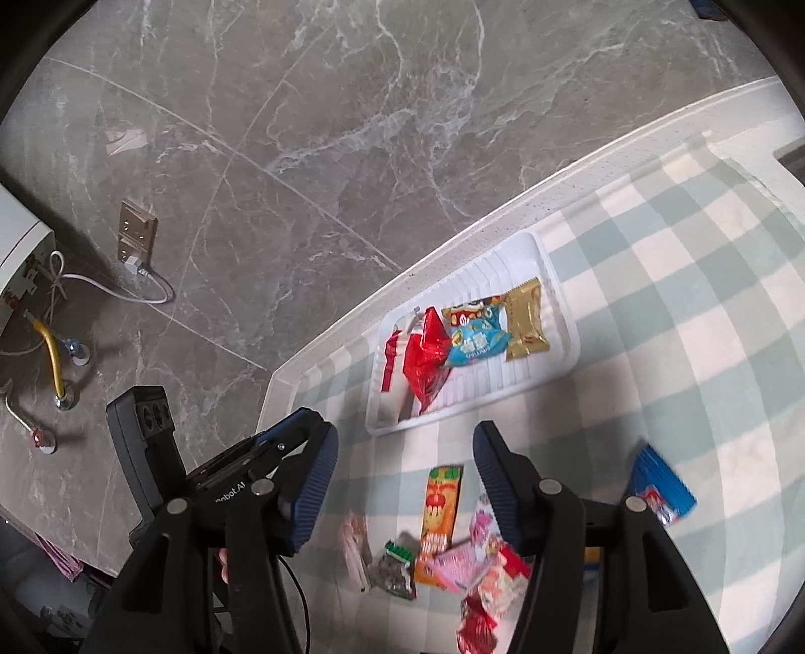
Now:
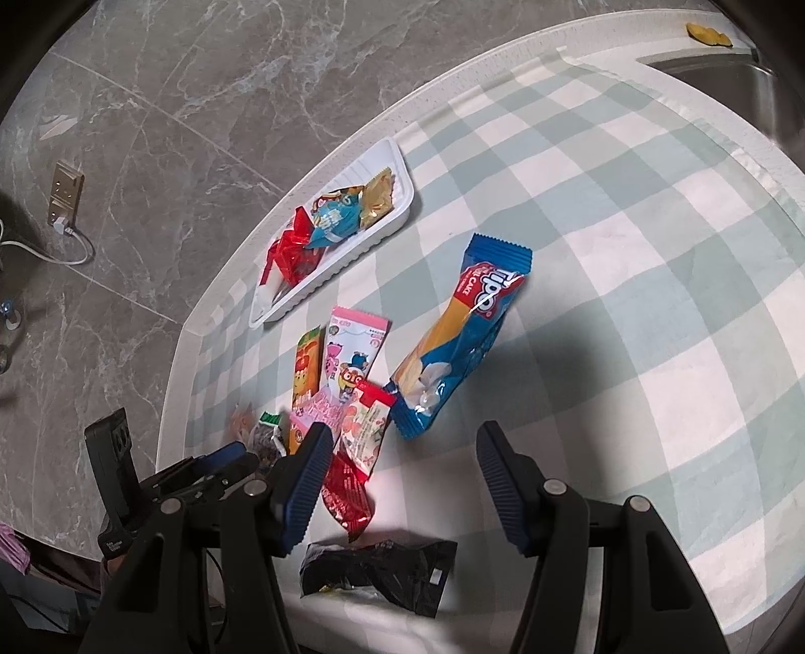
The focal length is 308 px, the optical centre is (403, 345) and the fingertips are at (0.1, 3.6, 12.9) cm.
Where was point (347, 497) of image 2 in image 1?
[477, 641]
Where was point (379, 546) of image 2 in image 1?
out of view
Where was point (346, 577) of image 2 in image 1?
out of view
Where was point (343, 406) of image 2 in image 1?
[485, 567]
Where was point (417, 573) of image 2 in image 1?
out of view
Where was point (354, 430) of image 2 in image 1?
[495, 593]
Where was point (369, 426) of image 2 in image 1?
[509, 594]
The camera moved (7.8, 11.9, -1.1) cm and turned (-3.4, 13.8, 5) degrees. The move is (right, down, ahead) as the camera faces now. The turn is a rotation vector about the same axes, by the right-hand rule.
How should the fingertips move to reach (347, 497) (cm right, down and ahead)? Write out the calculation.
Match in image 1: (477, 641)
Lens distortion: too large to triangulate
Depth by eye ≈ 19.3 cm
Right of the camera ≈ -3.9 cm
Down from the camera ≈ 10.6 cm
Offset = (right, down, depth) - fingertips = (-3.9, 10.6, 19.3) - (0.1, 3.6, 12.9) = (-4.0, 7.0, 6.4) cm
Would the fingertips close on that exact spot? no
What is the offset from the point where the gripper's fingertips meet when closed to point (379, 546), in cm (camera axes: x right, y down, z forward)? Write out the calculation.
Match in image 1: out of view, so can't triangulate
Depth by eye ≈ 15.6 cm
Right of the camera ≈ -1.4 cm
Down from the camera ≈ 12.1 cm
Offset = (right, down, depth) - fingertips = (-1.4, 12.1, 15.6) - (0.1, 3.6, 12.9) = (-1.5, 8.5, 2.7) cm
Would the fingertips close on that exact spot? no
